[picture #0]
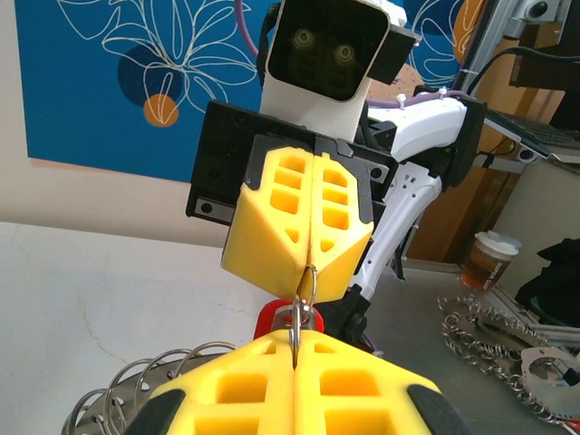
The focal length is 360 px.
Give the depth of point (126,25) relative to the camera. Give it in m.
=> 0.588 m
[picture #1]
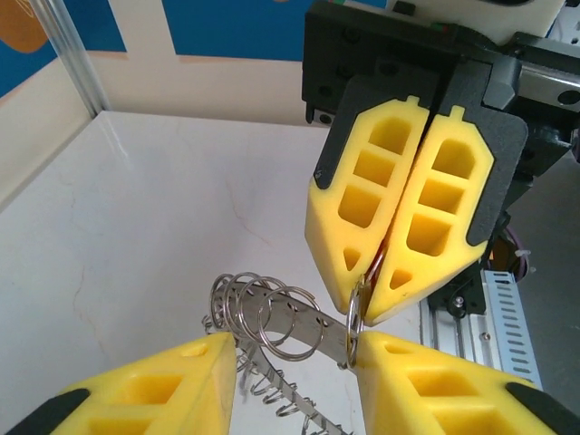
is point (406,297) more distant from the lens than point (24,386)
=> no
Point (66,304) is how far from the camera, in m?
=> 0.494 m
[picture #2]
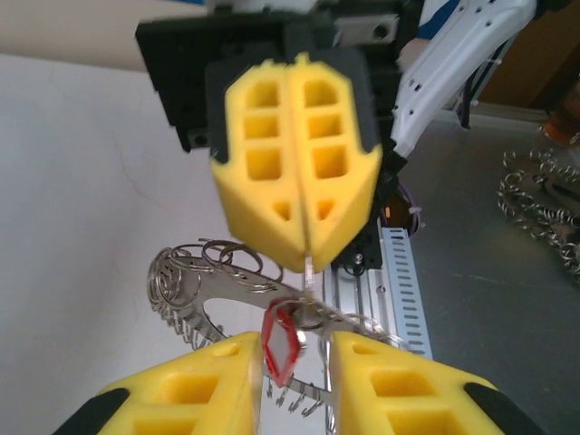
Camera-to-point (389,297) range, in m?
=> 0.461 m
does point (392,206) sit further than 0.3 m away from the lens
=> yes
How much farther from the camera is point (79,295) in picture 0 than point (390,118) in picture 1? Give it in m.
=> 0.449 m
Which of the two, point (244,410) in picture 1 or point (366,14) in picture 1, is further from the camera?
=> point (244,410) in picture 1
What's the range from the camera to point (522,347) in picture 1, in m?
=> 0.428 m
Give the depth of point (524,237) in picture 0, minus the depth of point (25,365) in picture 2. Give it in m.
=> 2.046 m
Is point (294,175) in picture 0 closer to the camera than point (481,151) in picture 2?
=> yes
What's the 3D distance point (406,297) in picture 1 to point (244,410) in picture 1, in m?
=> 0.362 m
